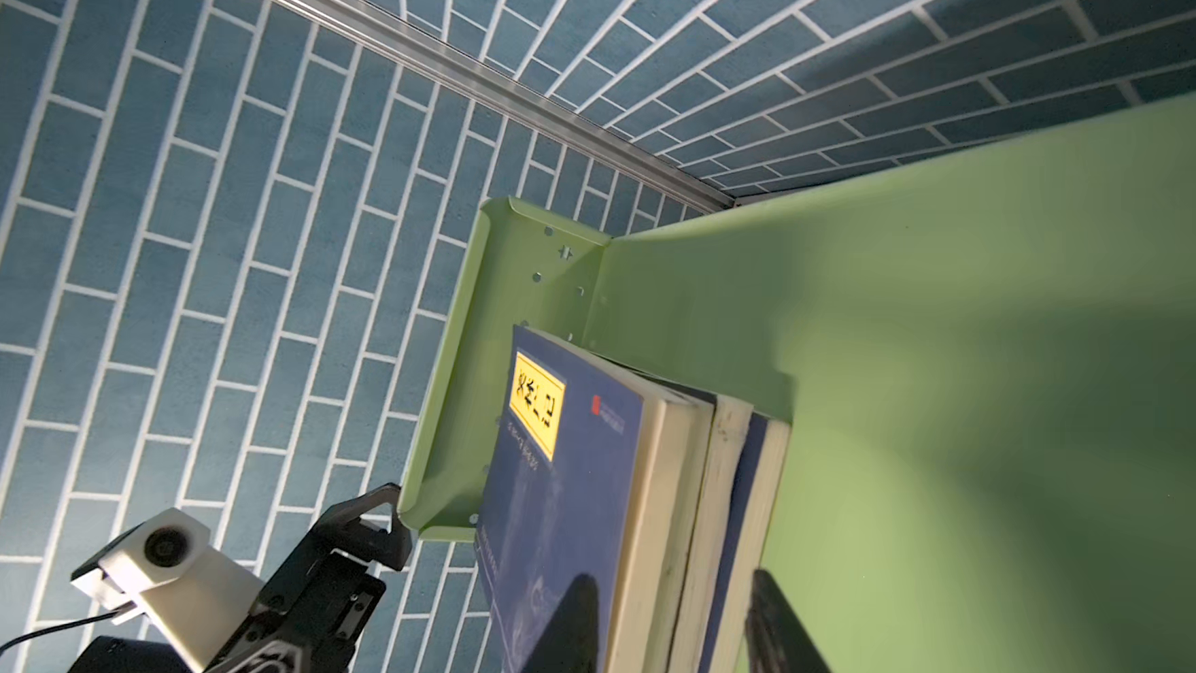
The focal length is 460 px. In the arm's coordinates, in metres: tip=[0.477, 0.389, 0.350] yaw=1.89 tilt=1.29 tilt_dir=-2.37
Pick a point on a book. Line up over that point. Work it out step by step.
Book: pixel (600, 447)
Spot straight below the gripper: (829, 606)
Offset right in the picture ~ -0.043 m
Offset up in the picture ~ 0.044 m
Picture right, in the arm's axes = (cos(yaw), sin(yaw)) = (cos(1.89), sin(1.89)) = (-0.314, 0.949)
Picture up, in the arm's axes = (-sin(yaw), cos(yaw)) = (-0.949, -0.314)
Move = offset right * picture right + offset up * picture up = -0.043 * (-0.314, 0.949) + 0.044 * (-0.949, -0.314) = (-0.028, -0.055) m
New position = tip + move = (0.477, 0.389) + (-0.028, -0.055) = (0.449, 0.334) m
Length of the move = sqrt((-0.028)**2 + (-0.055)**2) = 0.062 m
Lined up before the move (within 0.02 m)? 0.062 >= 0.02, so no
